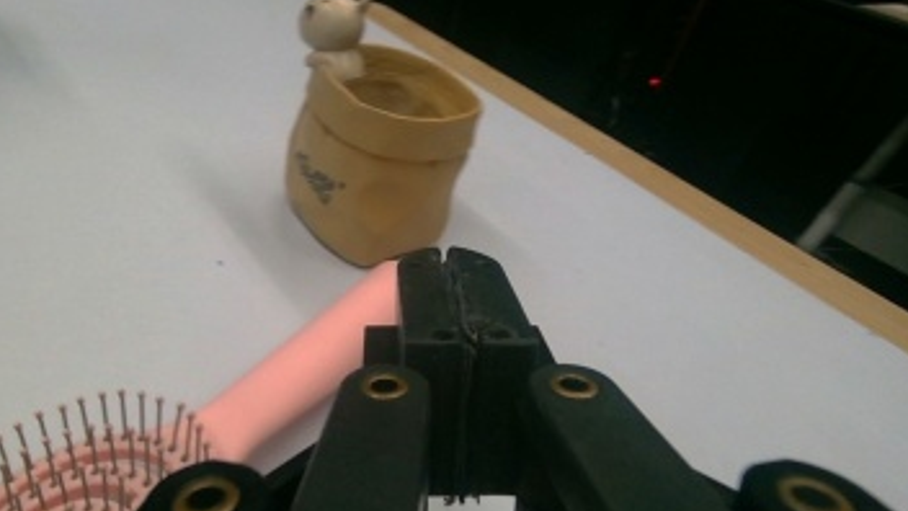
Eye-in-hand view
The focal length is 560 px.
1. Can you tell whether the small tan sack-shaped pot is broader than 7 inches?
nope
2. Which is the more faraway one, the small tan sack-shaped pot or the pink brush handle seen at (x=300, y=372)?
the small tan sack-shaped pot
